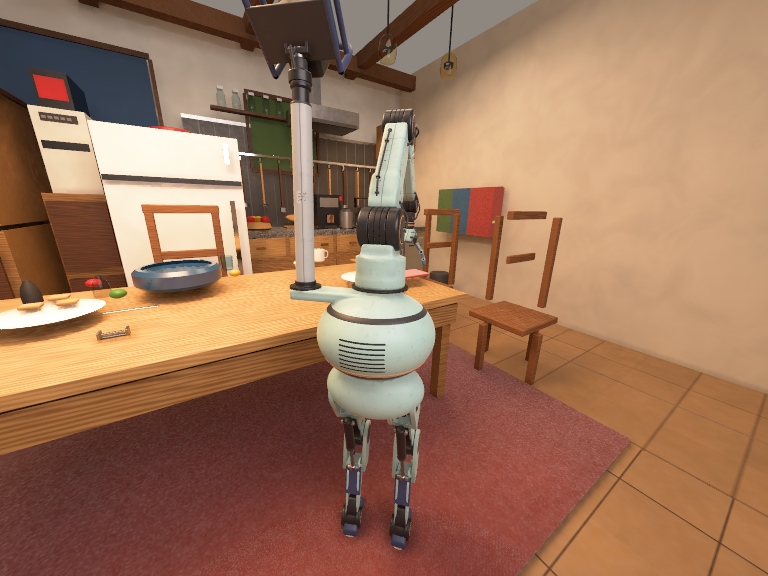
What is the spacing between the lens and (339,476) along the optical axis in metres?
1.303

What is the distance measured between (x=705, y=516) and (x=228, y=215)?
11.639 ft

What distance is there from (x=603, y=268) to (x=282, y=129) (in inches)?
162.50

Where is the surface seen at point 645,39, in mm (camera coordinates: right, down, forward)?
(2089, -1985, 2239)

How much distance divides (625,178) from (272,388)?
11.035ft

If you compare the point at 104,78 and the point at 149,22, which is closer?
the point at 104,78

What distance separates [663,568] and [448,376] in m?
1.252

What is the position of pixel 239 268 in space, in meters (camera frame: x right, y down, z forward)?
(-1.393, -0.188, 2.702)

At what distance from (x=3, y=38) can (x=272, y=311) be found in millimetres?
3758

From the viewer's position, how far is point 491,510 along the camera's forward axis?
3.836 ft

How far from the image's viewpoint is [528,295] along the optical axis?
335.2 cm

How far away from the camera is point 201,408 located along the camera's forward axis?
171.8cm

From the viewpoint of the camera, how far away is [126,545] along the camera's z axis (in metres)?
1.027

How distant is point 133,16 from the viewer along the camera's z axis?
2916 mm

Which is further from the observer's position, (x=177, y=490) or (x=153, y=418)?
(x=153, y=418)

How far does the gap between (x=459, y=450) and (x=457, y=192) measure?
10.467 feet

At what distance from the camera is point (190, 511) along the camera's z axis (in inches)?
45.05

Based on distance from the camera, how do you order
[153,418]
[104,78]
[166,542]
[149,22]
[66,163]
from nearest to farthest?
[166,542] → [153,418] → [66,163] → [104,78] → [149,22]

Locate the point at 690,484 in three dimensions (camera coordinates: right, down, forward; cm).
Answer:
(143.8, 92.2, 131.6)

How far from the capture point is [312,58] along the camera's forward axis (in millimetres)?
696

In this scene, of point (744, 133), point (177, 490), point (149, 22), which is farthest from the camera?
point (149, 22)

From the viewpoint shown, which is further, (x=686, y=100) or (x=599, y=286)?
(x=599, y=286)

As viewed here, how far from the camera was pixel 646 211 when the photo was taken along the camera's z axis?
2377 millimetres
